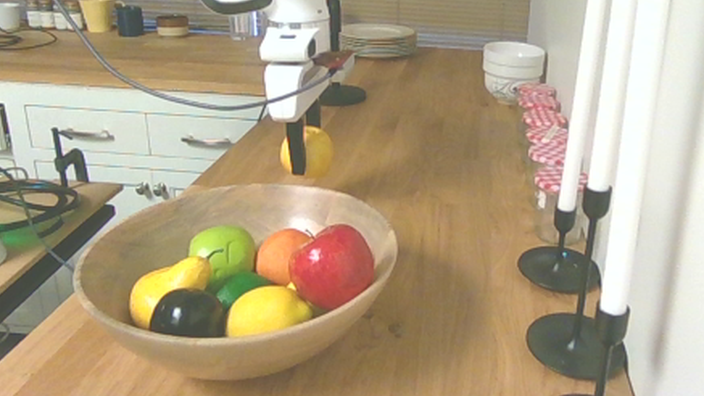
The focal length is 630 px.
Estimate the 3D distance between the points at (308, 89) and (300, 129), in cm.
5.8
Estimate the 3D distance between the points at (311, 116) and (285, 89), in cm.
15.2
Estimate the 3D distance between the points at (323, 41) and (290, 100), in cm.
10.3
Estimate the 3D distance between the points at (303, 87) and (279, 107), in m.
0.053
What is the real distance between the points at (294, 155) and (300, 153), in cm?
1.0
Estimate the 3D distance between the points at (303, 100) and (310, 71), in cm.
5.6
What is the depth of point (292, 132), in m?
0.893
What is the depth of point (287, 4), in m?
0.848
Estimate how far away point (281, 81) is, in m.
0.824
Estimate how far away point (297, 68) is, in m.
0.825
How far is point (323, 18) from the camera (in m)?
0.872
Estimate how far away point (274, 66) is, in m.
0.829
